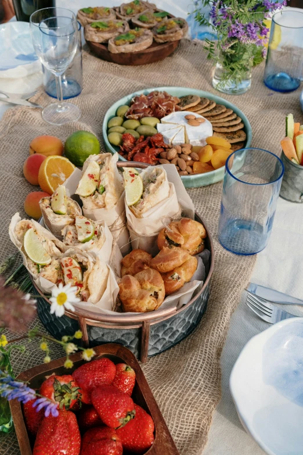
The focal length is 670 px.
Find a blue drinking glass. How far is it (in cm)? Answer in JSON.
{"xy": [249, 199], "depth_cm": 92.8}
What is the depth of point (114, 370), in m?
0.745
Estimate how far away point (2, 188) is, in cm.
106.4
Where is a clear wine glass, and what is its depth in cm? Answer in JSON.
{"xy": [56, 55], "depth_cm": 109.6}
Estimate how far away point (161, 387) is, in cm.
81.3
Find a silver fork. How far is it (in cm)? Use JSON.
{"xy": [266, 309], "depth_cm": 88.7}
